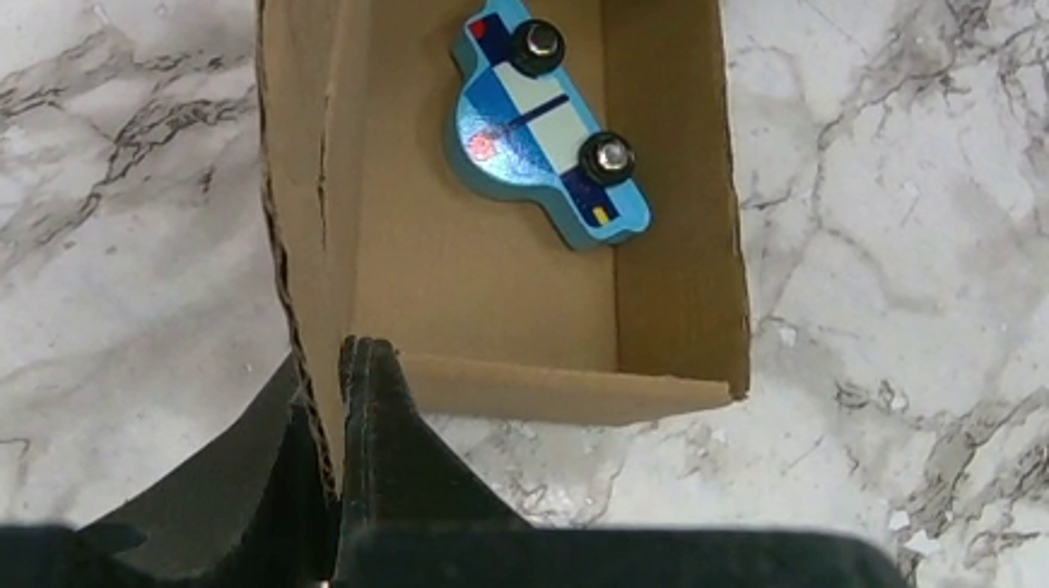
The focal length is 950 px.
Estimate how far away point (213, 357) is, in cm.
25.2
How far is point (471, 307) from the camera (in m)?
0.27
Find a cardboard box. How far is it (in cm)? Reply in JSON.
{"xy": [507, 321], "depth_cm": 27.0}
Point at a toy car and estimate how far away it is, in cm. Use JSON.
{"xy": [524, 140], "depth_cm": 26.8}
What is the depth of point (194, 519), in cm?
7.9
